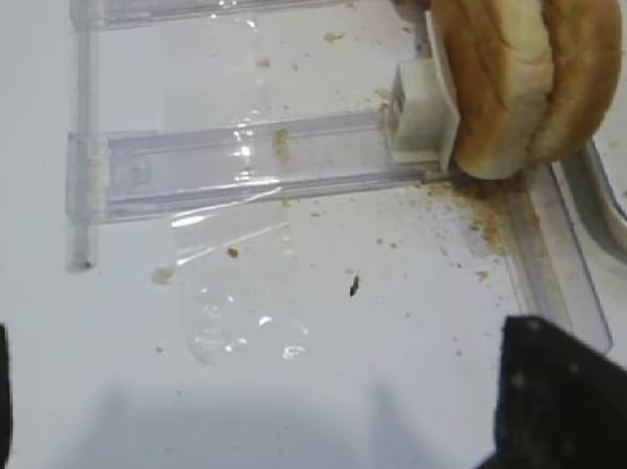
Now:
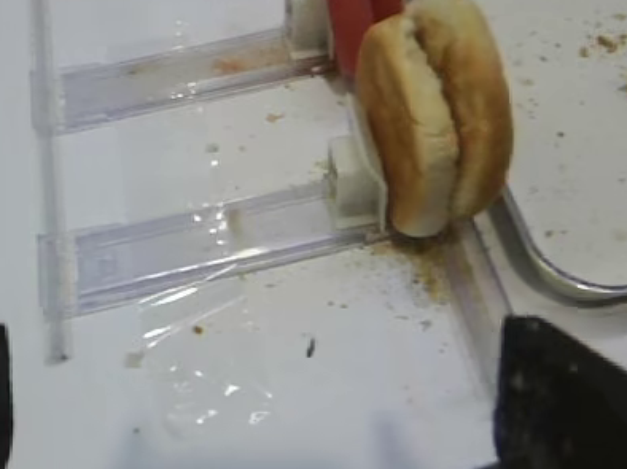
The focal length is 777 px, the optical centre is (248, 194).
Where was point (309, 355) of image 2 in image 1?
[352, 293]
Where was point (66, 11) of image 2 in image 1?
out of view
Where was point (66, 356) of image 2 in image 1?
[90, 264]
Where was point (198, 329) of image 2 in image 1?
[233, 252]
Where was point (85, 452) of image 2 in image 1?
[101, 367]
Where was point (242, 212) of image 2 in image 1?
[290, 134]
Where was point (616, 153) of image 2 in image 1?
out of view
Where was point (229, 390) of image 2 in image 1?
[263, 320]
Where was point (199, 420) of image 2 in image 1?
[228, 348]
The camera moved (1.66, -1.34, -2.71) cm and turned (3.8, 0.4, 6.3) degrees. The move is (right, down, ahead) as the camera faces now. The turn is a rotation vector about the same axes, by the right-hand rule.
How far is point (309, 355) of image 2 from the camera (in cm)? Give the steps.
Same point in image 1: (352, 293)
Lens distortion: small
Corrected for the turn = (352, 293) rotated by (-3.8, -0.4, -6.3) degrees = (361, 334)
Shift in x = 361 - 309 = 52 px
Pixels from centre = 361 - 248 = 113 px
Depth = (focal length · move right - pixels from centre · move ahead) / shift = (777 · 1.66 - 113 · (-2.71)) / 52 = (1289.82 - (-306.23)) / 52 = 1596.05 / 52 = 30.7 cm
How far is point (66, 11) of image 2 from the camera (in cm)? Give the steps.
Same point in image 1: out of view, so can't triangulate
Estimated depth ≈ 43.8 cm
